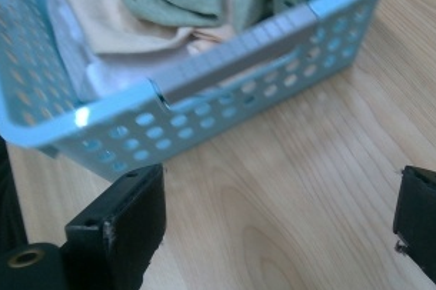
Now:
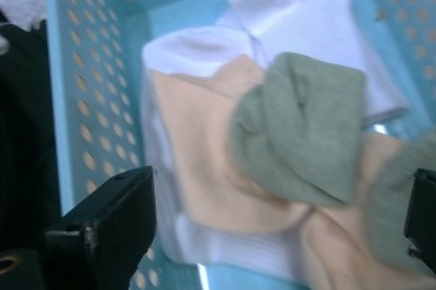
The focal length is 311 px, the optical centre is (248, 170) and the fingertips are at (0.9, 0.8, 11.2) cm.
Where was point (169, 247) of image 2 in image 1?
[83, 92]
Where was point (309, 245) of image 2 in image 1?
[197, 49]
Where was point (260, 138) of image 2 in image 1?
out of view
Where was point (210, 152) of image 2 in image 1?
[108, 11]
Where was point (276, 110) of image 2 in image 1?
out of view
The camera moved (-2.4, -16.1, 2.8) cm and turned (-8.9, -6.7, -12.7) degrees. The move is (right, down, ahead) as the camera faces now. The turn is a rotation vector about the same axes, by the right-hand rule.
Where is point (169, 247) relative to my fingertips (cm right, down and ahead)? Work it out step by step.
In image 1: (83, 92)
Lens distortion: small
Without the rotation = (83, 92) rotated by (8.9, 6.7, 12.7) degrees = (145, 12)
Parallax in y = 12 − 247 = -235 px
Pixels from centre = 12 − 170 = -158 px
Depth = (focal length × move down − pixels from centre × move ahead) / parallax = (311 × (-16.1) − (-158) × 2.8) / (-235) = (-5007.1 − (-442.4)) / (-235) = -4564.7 / (-235) = 19.4 cm
Right of the camera = (x − centre x) × depth / focal length = (169 − 248) × 19.4 / 311 = -4.9 cm
Down from the camera = (y − centre y) × depth / focal length = (247 − 170) × 19.4 / 311 = 4.8 cm
Offset = (right, down, depth) − fingertips = (-4.9, 4.8, 19.4) − (0.9, 0.8, 11.2) = (-5.8, 4.0, 8.2) cm
Is that point where the fingertips would close? no
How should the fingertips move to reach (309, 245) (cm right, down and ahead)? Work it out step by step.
In image 1: (197, 49)
Lens distortion: small
Without the rotation = (197, 49) rotated by (8.9, 6.7, 12.7) degrees = (266, -14)
Parallax in y = -14 − 245 = -259 px
Pixels from centre = -14 − 170 = -184 px
Depth = (focal length × move down − pixels from centre × move ahead) / parallax = (311 × (-16.1) − (-184) × 2.8) / (-259) = (-5007.1 − (-515.2)) / (-259) = -4491.9 / (-259) = 17.3 cm
Right of the camera = (x − centre x) × depth / focal length = (309 − 248) × 17.3 / 311 = 3.4 cm
Down from the camera = (y − centre y) × depth / focal length = (245 − 170) × 17.3 / 311 = 4.2 cm
Offset = (right, down, depth) − fingertips = (3.4, 4.2, 17.3) − (0.9, 0.8, 11.2) = (2.5, 3.4, 6.1) cm
Is that point where the fingertips would close? no
